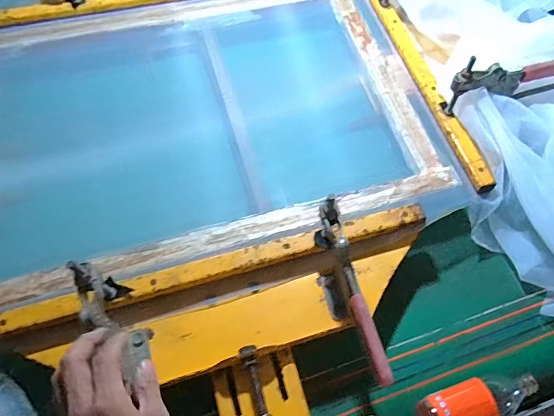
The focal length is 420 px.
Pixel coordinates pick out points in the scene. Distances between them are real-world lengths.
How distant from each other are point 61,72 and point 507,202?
811 millimetres

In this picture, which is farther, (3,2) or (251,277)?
(3,2)

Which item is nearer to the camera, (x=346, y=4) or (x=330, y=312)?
(x=330, y=312)

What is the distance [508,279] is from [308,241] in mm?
338

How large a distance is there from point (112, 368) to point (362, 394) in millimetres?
341

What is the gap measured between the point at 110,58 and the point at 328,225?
591mm

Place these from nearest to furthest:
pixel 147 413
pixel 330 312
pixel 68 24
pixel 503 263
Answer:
pixel 147 413 → pixel 330 312 → pixel 503 263 → pixel 68 24

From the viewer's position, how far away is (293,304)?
0.579m

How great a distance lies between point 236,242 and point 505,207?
0.416 meters

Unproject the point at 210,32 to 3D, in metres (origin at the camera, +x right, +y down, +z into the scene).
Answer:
(-0.116, -0.324, 0.856)

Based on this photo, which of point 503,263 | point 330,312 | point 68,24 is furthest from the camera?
point 68,24

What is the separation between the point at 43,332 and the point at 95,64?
52.7 cm

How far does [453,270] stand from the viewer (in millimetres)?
638

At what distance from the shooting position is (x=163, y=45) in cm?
87.7

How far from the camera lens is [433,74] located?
75.0 centimetres

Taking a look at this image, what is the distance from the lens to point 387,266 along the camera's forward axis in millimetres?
586

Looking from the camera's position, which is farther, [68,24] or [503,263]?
[68,24]

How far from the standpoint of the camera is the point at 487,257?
0.631m

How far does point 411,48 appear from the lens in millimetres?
756

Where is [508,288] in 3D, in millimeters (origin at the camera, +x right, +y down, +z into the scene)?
(374, 130, 618)

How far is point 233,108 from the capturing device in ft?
2.503

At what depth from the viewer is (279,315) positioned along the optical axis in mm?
572

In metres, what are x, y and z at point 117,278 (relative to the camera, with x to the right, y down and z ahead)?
(-0.205, 0.096, 0.574)
